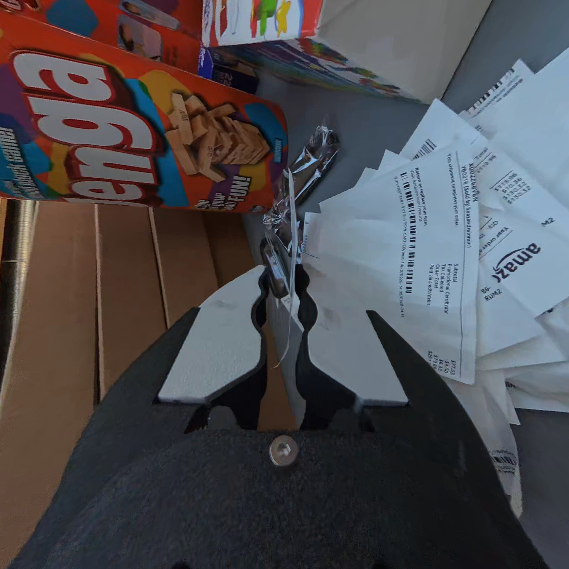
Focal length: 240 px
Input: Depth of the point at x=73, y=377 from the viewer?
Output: Somewhere near 0.219 m.
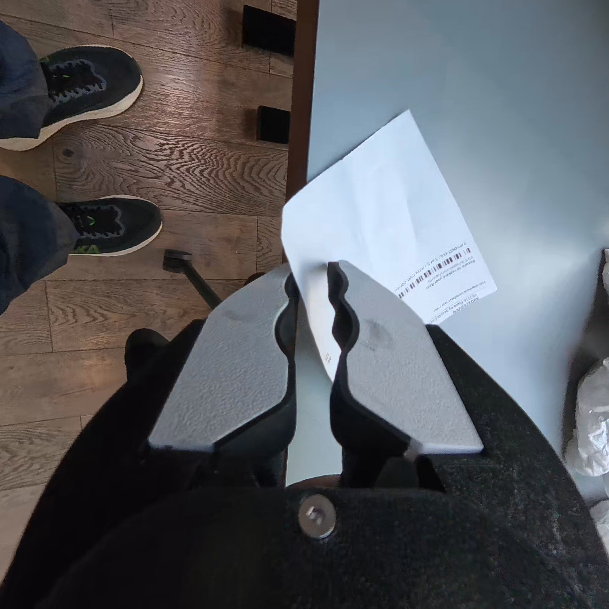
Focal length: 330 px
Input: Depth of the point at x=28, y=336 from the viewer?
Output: Somewhere near 0.747 m.
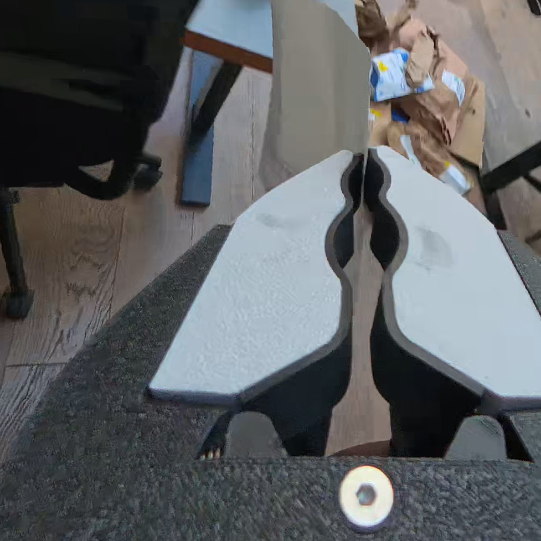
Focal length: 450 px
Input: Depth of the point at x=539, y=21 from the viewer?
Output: Somewhere near 2.602 m.
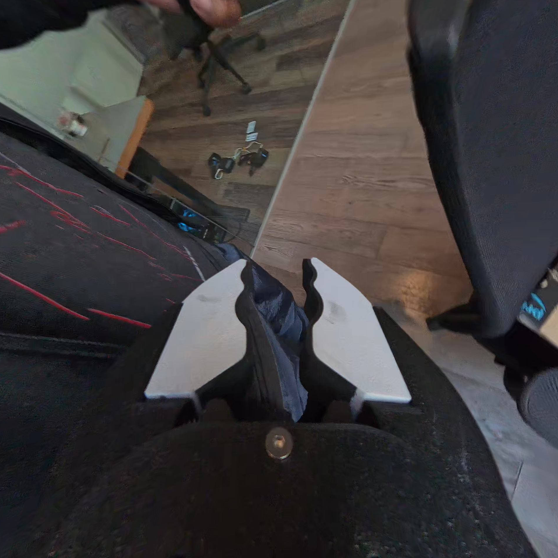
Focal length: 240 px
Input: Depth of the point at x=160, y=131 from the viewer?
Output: Somewhere near 2.355 m.
